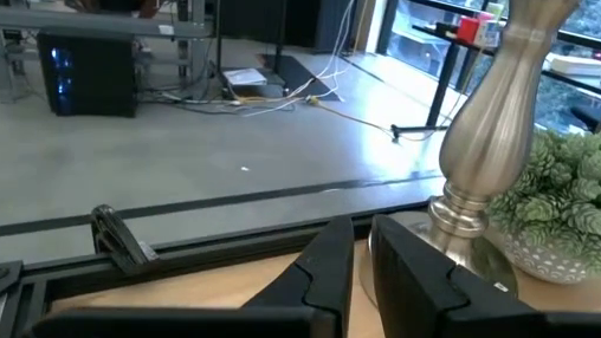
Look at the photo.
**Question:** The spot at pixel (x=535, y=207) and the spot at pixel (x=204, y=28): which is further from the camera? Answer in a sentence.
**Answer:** Seen from the camera, of the spot at pixel (x=535, y=207) and the spot at pixel (x=204, y=28) the further one is the spot at pixel (x=204, y=28).

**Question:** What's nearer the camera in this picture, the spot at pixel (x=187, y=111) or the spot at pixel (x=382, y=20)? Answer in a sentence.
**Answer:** For the spot at pixel (x=187, y=111) versus the spot at pixel (x=382, y=20), closer to the camera is the spot at pixel (x=187, y=111).

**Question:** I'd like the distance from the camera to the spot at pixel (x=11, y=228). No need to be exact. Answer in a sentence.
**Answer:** The depth of the spot at pixel (x=11, y=228) is 1.6m.

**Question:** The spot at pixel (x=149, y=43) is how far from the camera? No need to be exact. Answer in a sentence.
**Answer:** As far as I can tell, the spot at pixel (x=149, y=43) is 3.4m from the camera.

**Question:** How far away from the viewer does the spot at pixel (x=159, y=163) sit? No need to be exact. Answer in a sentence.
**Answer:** The distance between the lens and the spot at pixel (x=159, y=163) is 2.2m.

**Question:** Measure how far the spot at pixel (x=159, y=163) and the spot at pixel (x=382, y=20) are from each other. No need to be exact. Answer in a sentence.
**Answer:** The spot at pixel (x=382, y=20) lies at a distance from the spot at pixel (x=159, y=163) of about 3.8m.

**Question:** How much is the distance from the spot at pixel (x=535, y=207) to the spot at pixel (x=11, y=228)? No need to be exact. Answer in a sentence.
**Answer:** Going straight from the spot at pixel (x=535, y=207) to the spot at pixel (x=11, y=228) covers 1.9m.

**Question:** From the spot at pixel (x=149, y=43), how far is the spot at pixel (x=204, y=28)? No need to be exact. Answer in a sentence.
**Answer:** As the crow flies, the spot at pixel (x=149, y=43) to the spot at pixel (x=204, y=28) is 0.8m.

